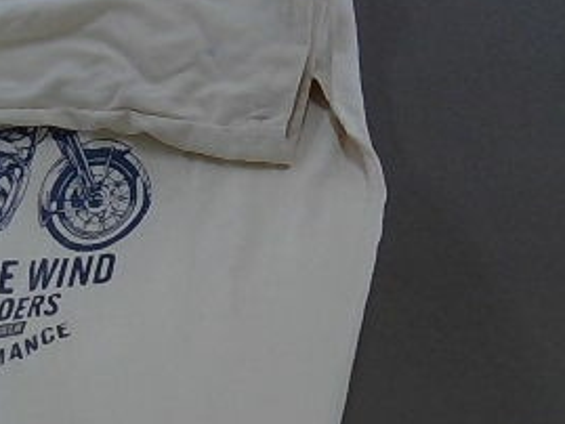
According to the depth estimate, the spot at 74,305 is 41.6cm from the camera.
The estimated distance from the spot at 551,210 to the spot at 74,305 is 20.4cm.
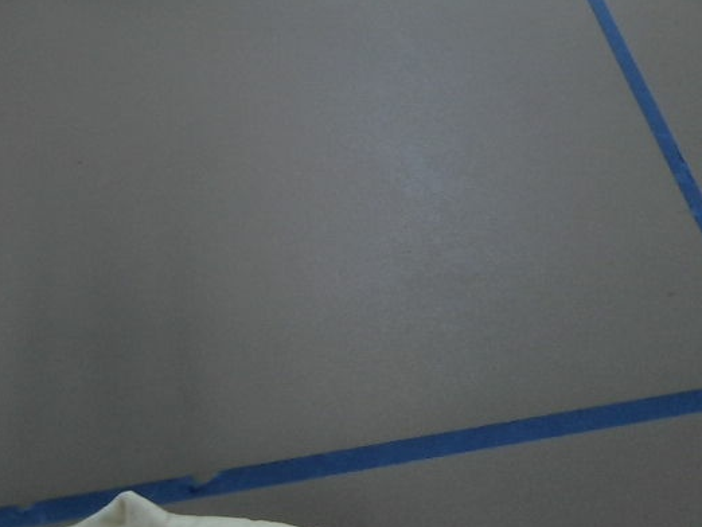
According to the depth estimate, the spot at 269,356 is 28.9cm from the camera.
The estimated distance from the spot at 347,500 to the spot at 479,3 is 31.5cm.
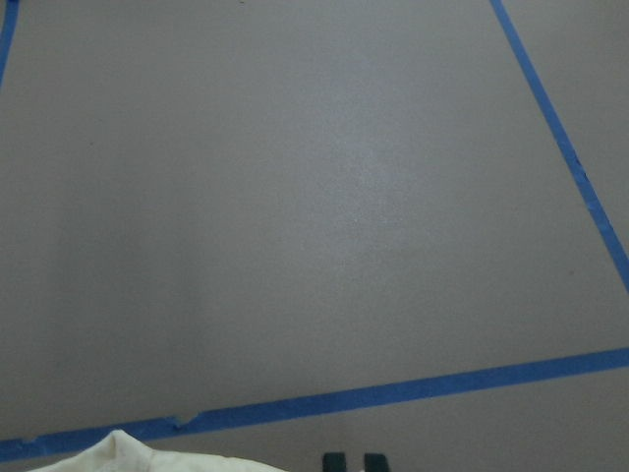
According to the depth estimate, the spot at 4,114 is 31.6cm from the camera.
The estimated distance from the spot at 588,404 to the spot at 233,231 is 21.8cm.
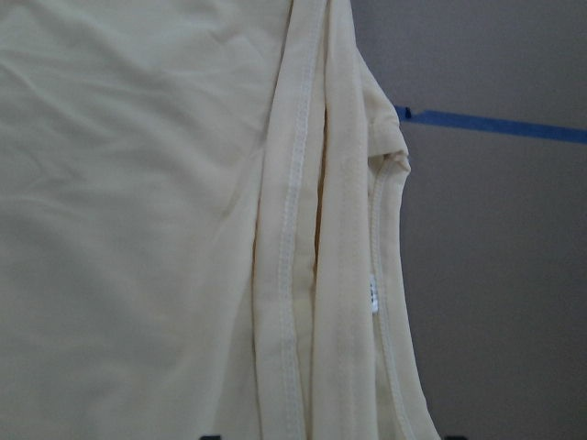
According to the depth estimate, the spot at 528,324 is 22.9cm from the camera.
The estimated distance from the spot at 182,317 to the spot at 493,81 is 23.8cm.
